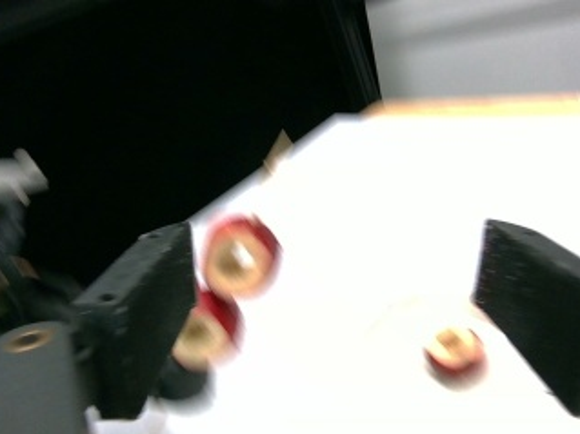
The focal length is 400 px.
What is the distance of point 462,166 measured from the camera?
1.236ft

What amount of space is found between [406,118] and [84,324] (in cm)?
53.2

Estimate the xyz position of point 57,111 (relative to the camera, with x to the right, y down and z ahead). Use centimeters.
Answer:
(-60.8, -27.6, 104.4)

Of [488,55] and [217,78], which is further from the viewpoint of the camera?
[488,55]

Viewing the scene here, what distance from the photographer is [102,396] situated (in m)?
0.066

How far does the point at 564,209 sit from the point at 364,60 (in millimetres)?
1221

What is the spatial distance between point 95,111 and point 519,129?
105.6cm

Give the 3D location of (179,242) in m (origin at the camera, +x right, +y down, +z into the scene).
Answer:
(-0.025, 0.006, 0.091)

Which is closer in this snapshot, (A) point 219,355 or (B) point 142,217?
(A) point 219,355

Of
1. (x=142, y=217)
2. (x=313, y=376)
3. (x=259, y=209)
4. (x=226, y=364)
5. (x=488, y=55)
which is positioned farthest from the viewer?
(x=488, y=55)

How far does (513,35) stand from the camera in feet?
4.271

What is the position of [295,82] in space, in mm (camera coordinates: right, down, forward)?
(20, -472, 1386)

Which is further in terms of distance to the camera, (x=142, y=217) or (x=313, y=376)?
(x=142, y=217)

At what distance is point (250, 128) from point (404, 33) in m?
0.756

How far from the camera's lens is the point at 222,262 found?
153 millimetres

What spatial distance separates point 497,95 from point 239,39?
949mm

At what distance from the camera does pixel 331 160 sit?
520 mm

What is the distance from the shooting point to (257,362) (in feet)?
0.910

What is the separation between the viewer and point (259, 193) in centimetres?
53.4

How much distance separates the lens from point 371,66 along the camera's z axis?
1393 millimetres

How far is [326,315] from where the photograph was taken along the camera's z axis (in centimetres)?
28.8

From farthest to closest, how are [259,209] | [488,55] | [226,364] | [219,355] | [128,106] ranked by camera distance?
[488,55] → [128,106] → [259,209] → [226,364] → [219,355]

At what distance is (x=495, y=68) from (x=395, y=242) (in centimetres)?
136.5
